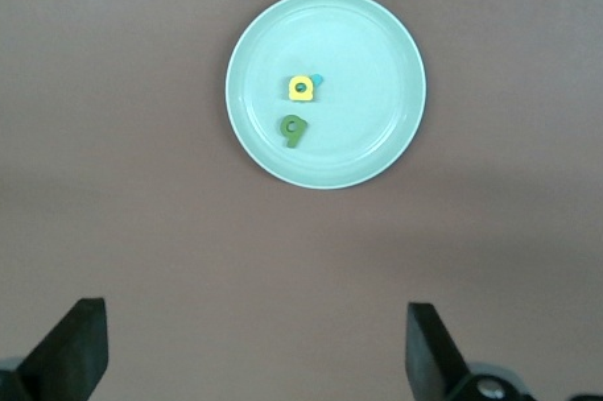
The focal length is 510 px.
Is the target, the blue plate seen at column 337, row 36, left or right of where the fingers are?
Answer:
I'm going with right.
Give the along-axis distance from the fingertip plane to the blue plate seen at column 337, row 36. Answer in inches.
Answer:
Still 14.4 inches.
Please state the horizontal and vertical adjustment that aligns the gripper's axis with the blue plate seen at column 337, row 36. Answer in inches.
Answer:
Move the gripper 2.2 inches right and 4.3 inches up.
